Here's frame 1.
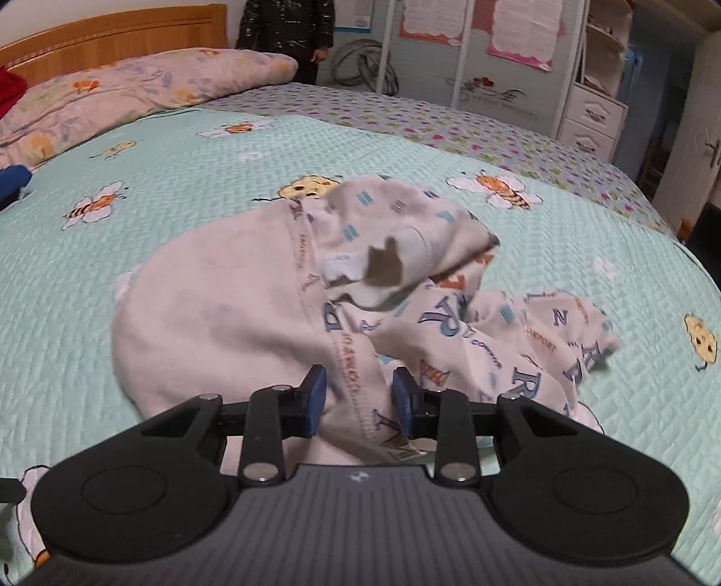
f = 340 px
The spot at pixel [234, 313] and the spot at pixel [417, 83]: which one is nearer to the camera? The spot at pixel [234, 313].
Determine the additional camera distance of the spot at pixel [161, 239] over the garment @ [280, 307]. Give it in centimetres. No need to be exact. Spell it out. Sixteen centimetres.
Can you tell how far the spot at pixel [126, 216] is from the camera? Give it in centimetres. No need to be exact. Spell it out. Thirty-six centimetres.
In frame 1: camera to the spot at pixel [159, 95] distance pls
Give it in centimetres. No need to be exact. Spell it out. Eighty-six centimetres.
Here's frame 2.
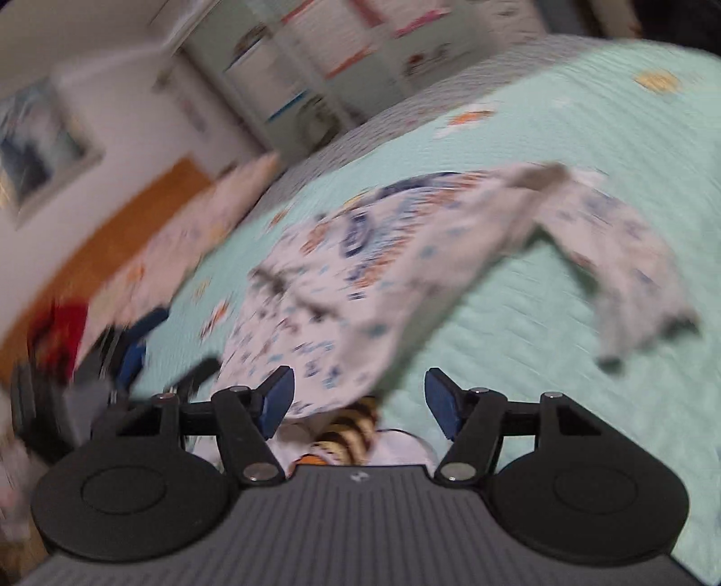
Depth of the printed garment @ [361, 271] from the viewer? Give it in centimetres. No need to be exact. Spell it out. Thirty-four centimetres.
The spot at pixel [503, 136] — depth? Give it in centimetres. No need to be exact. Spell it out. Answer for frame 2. Forty-four centimetres.
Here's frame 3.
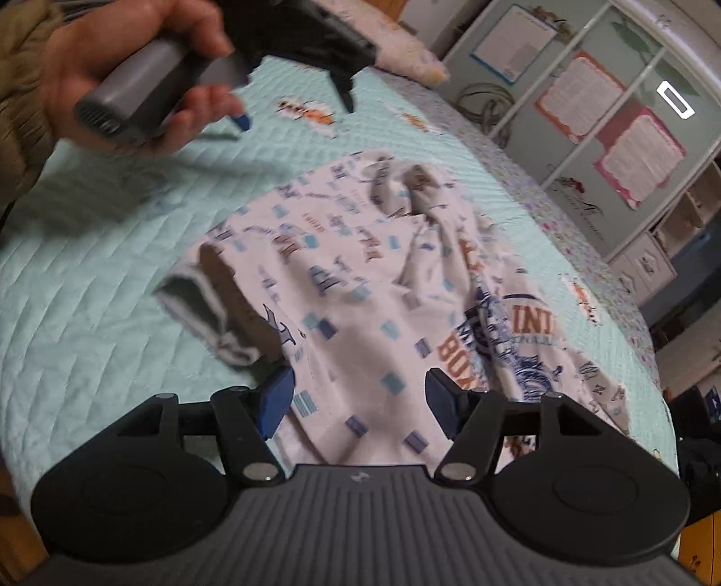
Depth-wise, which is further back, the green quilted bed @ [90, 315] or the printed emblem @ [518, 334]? The printed emblem.
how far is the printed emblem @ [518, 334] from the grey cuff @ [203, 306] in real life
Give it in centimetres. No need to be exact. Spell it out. Twenty-nine centimetres.
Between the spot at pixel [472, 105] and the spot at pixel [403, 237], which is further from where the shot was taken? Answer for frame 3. The spot at pixel [472, 105].
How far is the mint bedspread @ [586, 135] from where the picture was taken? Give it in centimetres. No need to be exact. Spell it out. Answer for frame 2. Thirty centimetres.
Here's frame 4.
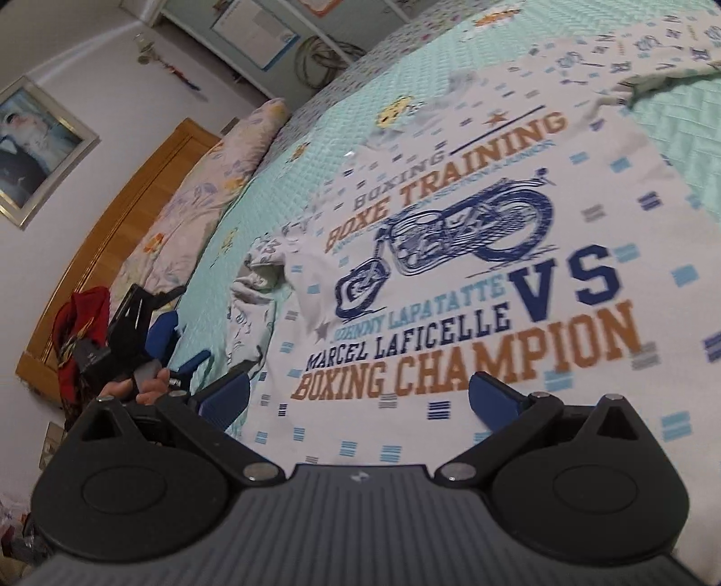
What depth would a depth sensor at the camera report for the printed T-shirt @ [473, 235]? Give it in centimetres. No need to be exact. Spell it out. Twenty-one centimetres.
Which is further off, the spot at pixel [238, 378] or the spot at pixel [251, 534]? The spot at pixel [238, 378].
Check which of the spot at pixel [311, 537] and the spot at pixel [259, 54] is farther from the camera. The spot at pixel [259, 54].
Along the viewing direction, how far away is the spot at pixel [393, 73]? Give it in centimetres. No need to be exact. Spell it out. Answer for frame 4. Sixty-five centimetres.
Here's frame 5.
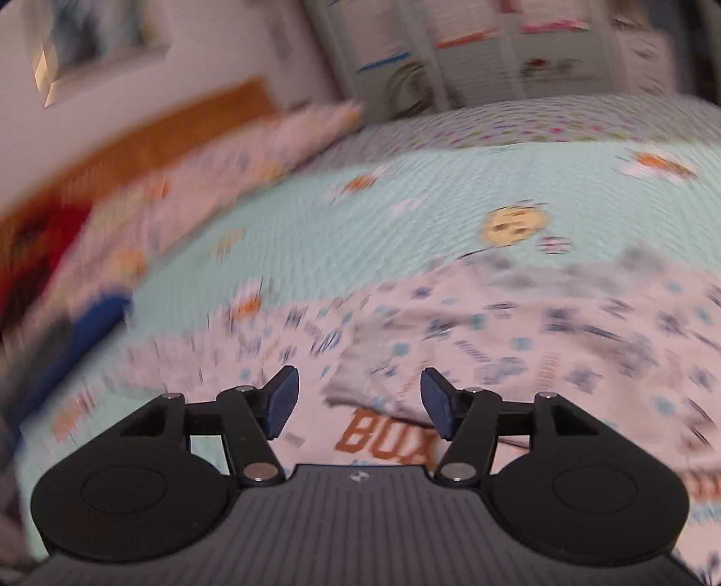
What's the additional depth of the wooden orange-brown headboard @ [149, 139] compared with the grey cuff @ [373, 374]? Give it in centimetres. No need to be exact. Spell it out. Ninety-six centimetres.
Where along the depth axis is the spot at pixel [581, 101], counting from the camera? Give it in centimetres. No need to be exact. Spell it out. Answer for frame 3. One hundred sixty-eight centimetres.
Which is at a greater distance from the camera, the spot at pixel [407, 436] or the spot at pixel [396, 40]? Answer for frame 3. The spot at pixel [396, 40].
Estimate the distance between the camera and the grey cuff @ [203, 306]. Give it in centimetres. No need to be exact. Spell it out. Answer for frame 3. Eighteen centimetres.
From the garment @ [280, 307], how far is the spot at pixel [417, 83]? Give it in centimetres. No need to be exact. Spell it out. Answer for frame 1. Two hundred thirty-four centimetres.
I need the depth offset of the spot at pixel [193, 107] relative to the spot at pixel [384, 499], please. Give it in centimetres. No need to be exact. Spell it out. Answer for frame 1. Eighty-nine centimetres.
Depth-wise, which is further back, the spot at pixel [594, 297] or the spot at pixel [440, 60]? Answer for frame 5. The spot at pixel [440, 60].
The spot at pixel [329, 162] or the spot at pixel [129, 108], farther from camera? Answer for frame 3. The spot at pixel [329, 162].
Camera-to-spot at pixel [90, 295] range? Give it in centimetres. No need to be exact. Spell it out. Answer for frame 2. One hundred twenty-two centimetres.
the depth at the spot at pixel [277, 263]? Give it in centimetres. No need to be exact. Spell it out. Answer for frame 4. Thirty-nine centimetres.
